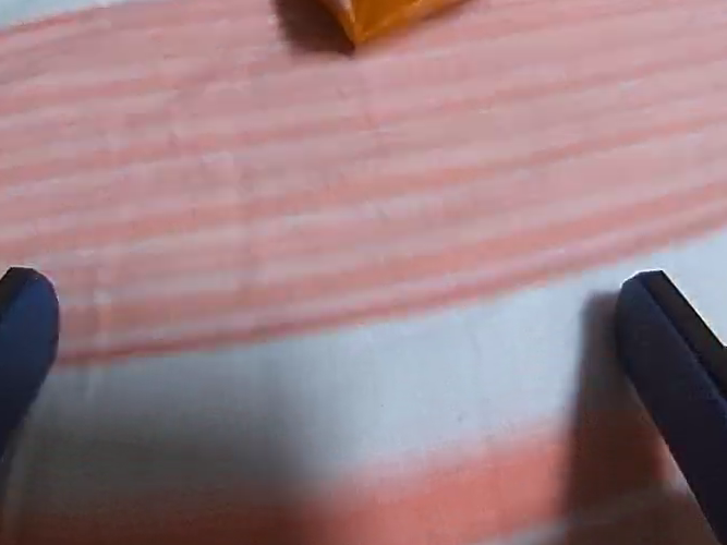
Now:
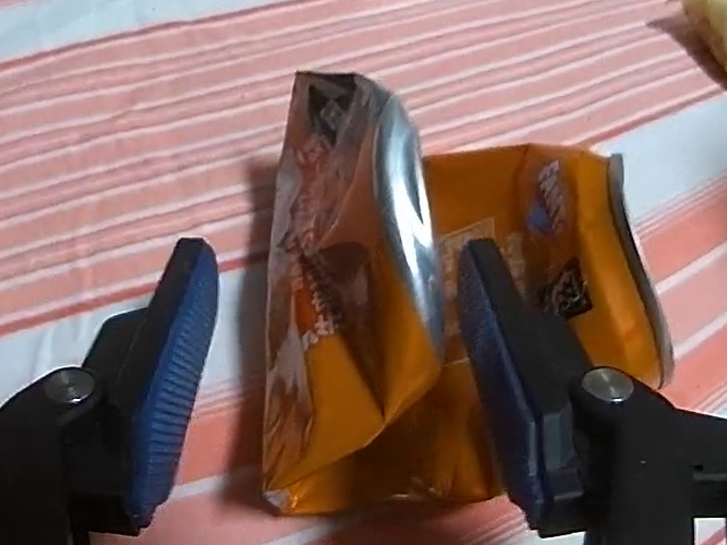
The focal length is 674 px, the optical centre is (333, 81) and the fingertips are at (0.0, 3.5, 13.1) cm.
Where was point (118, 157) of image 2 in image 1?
[167, 155]
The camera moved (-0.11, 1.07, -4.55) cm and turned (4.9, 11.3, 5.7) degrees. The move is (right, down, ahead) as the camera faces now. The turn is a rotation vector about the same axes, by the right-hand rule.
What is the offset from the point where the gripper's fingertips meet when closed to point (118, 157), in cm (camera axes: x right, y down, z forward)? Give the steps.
In image 1: (167, 155)
Lens distortion: small
Without the rotation = (167, 155) rotated by (-4.9, -11.3, -5.7) degrees = (25, 246)
Shift in x = 25 - 118 = -93 px
Pixels from centre = 25 - 333 = -308 px
Depth = (focal length × move right - pixels from centre × move ahead) / shift = (674 × (-0.11) - (-308) × (-4.55)) / (-93) = (-74.14 - 1401.4) / (-93) = -1475.54 / (-93) = 15.9 cm
Right of the camera ≈ -5.3 cm
Down from the camera ≈ 1.9 cm
Offset = (right, down, depth) - fingertips = (-5.3, 1.9, 15.9) - (0.0, 3.5, 13.1) = (-5.3, -1.6, 2.8) cm
Between the fingers? no
